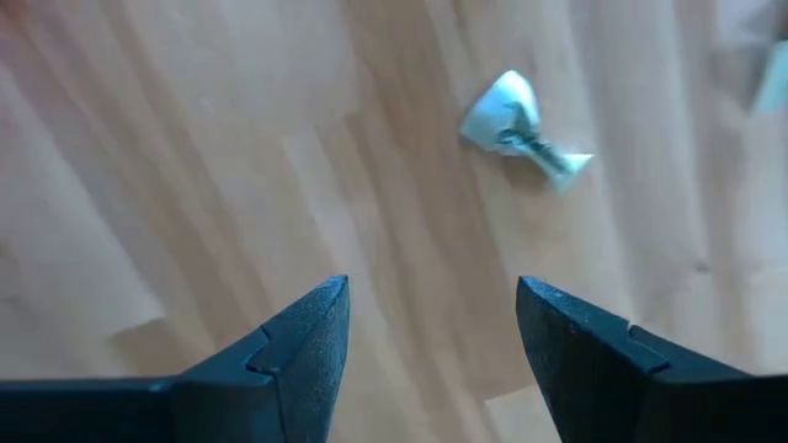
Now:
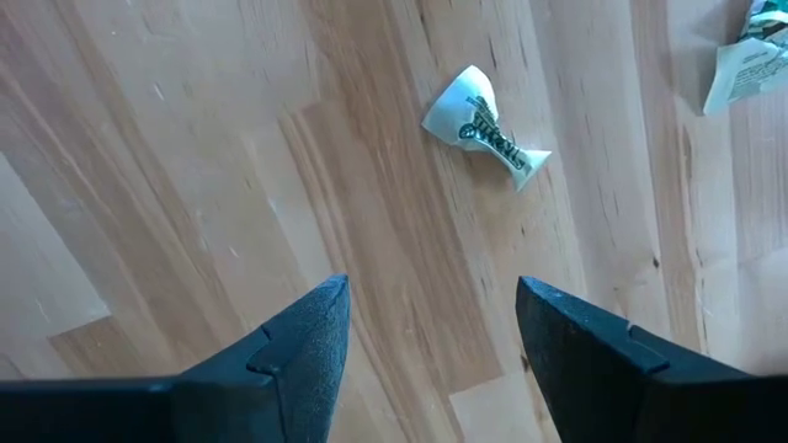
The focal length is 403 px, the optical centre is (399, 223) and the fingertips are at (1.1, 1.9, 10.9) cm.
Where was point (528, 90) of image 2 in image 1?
[568, 93]
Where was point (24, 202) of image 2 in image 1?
[86, 210]
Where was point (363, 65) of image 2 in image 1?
[402, 73]
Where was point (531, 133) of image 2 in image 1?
[571, 136]
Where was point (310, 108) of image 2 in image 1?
[349, 117]
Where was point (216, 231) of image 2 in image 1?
[257, 234]
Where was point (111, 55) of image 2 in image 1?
[164, 71]
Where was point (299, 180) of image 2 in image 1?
[337, 185]
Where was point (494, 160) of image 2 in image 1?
[533, 165]
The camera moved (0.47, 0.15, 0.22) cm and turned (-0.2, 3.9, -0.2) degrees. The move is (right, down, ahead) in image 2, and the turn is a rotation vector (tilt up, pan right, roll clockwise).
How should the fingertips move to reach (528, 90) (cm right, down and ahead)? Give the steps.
Same point in image 1: (568, 93)
Lens distortion: small
Corrected for the turn = (568, 93) rotated by (0.2, -3.9, 0.2) degrees = (537, 95)
Parallax in x = 537 - 528 = 9 px, too small to triangulate
Estimated depth: about 18.1 cm
Right of the camera = (x - centre x) * depth / focal length = (528 - 399) * 18.1 / 403 = 5.8 cm
Down from the camera = (y - centre y) * depth / focal length = (90 - 223) * 18.1 / 403 = -6.0 cm
From the fingertips = (right, down, depth) - fingertips = (5.8, -6.0, 18.1) - (1.1, 1.9, 10.9) = (4.7, -7.9, 7.2) cm
If I closed now, would that point be between the fingertips? no
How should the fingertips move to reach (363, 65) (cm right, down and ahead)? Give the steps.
Same point in image 1: (402, 73)
Lens distortion: small
Corrected for the turn = (402, 73) rotated by (0.2, -3.9, 0.2) degrees = (375, 71)
Parallax in x = 375 - 363 = 12 px
Pixels from centre = 375 - 399 = -24 px
Depth = (focal length * move right - pixels from centre * move ahead) / parallax = (403 * 0.47 - (-24) * 0.22) / 12 = (189.41 - (-5.28)) / 12 = 194.69 / 12 = 16.2 cm
Right of the camera = (x - centre x) * depth / focal length = (363 - 399) * 16.2 / 403 = -1.4 cm
Down from the camera = (y - centre y) * depth / focal length = (65 - 223) * 16.2 / 403 = -6.4 cm
From the fingertips = (right, down, depth) - fingertips = (-1.4, -6.4, 16.2) - (1.1, 1.9, 10.9) = (-2.5, -8.3, 5.3) cm
If I closed now, would that point be between the fingertips? no
